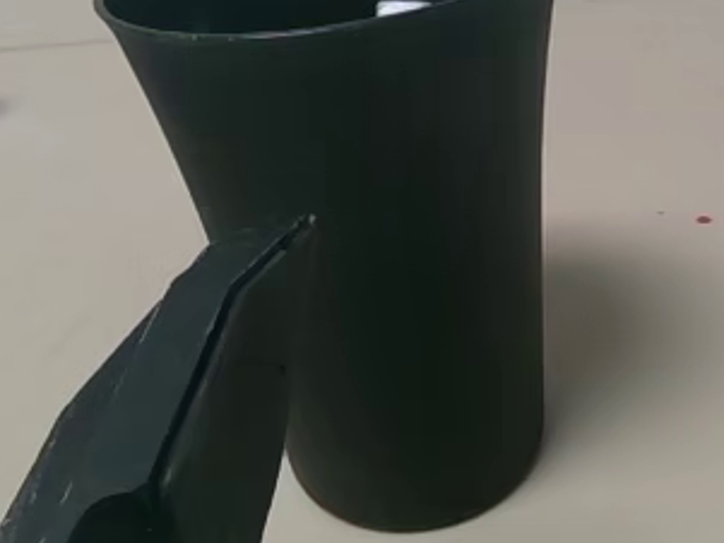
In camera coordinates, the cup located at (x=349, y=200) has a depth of 15.8 centimeters.
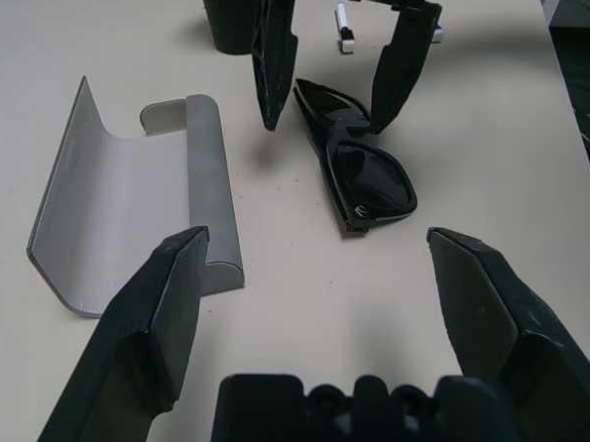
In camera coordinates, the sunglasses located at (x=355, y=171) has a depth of 22.9 centimeters.
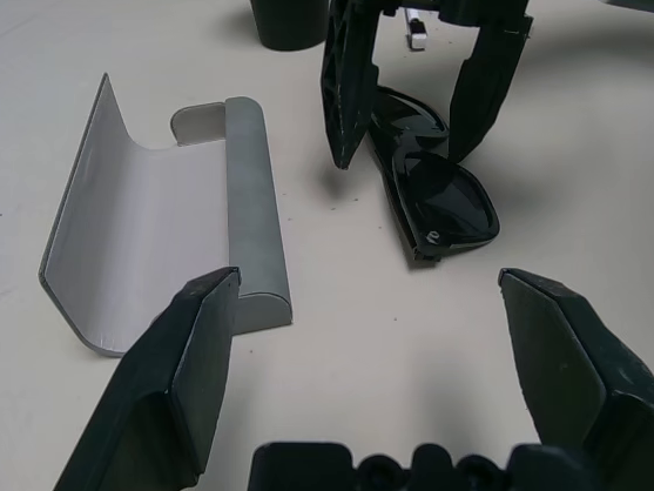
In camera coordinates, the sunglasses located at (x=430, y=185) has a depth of 22.9 centimeters.
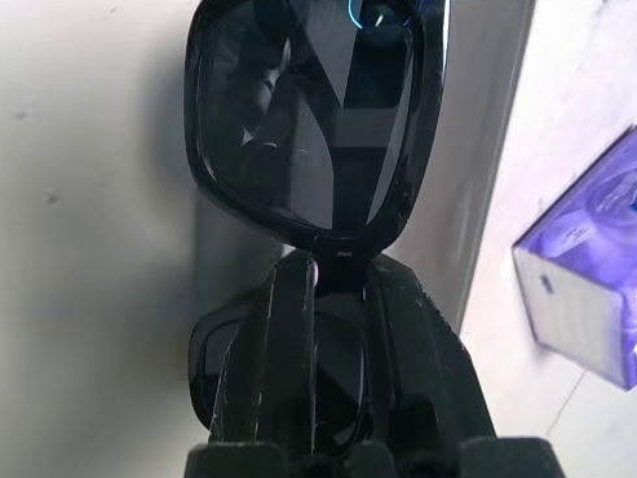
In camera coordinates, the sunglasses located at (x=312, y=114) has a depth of 11.0 centimeters.
